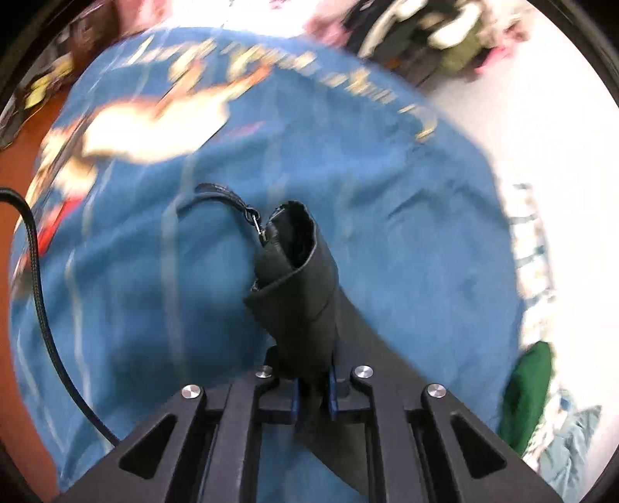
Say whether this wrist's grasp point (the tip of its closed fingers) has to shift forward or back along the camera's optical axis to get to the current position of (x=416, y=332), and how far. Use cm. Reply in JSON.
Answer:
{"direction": "forward", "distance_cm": 5.8}

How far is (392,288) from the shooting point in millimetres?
186

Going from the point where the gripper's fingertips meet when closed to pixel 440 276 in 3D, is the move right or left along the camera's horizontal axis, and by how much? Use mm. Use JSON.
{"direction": "right", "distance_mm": 133}

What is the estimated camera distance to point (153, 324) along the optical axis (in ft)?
0.355

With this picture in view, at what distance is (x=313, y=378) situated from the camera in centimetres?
7.8

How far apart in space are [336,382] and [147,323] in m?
0.106

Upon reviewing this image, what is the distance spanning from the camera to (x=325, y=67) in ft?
0.728

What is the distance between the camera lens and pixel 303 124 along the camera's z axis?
0.180m

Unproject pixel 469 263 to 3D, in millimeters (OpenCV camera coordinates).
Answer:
(209, 7, 269)

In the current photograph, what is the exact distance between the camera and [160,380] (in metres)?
0.103

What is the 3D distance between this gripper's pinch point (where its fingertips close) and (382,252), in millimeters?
92

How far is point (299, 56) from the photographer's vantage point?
20.9 cm

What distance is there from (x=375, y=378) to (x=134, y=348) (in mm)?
124

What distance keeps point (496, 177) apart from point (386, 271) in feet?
1.909

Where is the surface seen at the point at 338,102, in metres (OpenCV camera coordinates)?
(0.027, -0.162, 0.211)

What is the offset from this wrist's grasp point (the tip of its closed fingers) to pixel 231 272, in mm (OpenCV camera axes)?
(-47, -26, 5)

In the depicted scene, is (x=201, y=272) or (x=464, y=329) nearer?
(x=201, y=272)

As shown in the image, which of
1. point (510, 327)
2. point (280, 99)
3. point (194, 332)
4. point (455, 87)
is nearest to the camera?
point (194, 332)

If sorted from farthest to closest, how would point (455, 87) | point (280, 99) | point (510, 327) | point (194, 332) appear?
point (455, 87), point (510, 327), point (280, 99), point (194, 332)

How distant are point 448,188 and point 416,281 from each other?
0.559 ft

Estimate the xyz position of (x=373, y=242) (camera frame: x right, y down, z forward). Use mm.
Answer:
(49, -13, 188)

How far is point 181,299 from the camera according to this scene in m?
0.119

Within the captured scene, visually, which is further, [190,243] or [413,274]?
[413,274]

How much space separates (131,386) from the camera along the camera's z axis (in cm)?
9.2

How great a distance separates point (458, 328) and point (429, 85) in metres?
1.569

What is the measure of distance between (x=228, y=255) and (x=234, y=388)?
86 mm

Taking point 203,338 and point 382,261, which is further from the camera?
point 382,261
